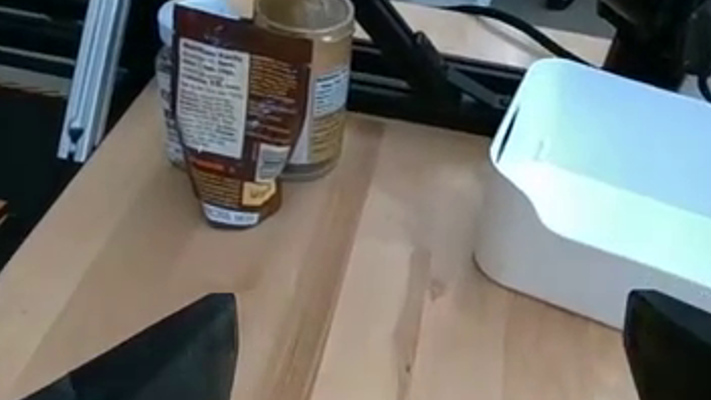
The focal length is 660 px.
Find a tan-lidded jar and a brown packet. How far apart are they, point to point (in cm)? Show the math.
Tan-lidded jar: pixel (303, 11), depth ≈ 37.5 cm
Brown packet: pixel (239, 93), depth ≈ 35.4 cm
Difference across the image ≈ 6.1 cm
Depth difference = 37.5 - 35.4 = 2.1 cm
Total distance = sqrt(difference across the image^2 + depth difference^2) = sqrt(6.1^2 + 2.1^2) = 6.5 cm
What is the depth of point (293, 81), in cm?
34.6
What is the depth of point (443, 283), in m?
0.379
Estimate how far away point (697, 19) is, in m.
0.397
